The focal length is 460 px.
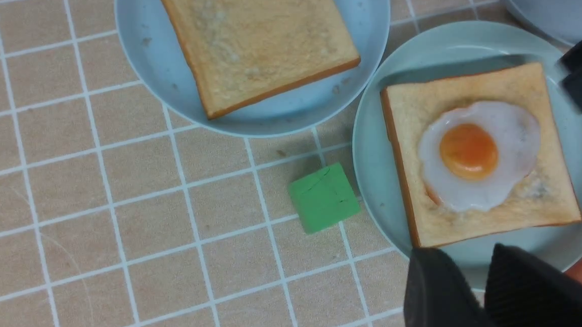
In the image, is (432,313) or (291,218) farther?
(291,218)

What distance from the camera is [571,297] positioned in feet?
0.303

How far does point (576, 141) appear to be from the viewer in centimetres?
33.6

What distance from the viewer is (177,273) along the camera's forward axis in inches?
11.87

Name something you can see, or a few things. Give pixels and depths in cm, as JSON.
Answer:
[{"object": "mint-green empty plate", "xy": [369, 148], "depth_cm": 32.3}, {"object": "fried egg", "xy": [470, 155], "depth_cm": 30.4}]

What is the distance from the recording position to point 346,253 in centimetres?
31.3

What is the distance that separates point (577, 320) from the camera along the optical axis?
0.282 ft

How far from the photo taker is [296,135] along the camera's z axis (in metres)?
0.324

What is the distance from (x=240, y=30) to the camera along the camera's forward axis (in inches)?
12.36

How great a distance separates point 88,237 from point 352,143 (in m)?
0.186

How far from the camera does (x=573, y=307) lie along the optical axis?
0.089 metres

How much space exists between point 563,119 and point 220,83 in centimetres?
25.2

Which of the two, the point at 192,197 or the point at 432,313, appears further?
the point at 192,197

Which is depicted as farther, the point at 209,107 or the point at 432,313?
the point at 209,107

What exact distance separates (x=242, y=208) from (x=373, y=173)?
0.094 metres

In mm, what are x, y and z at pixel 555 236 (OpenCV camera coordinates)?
(186, 51, 322)

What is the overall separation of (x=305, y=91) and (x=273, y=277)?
13.2 cm

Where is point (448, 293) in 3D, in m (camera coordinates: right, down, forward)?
(0.032, 0.027, 0.093)
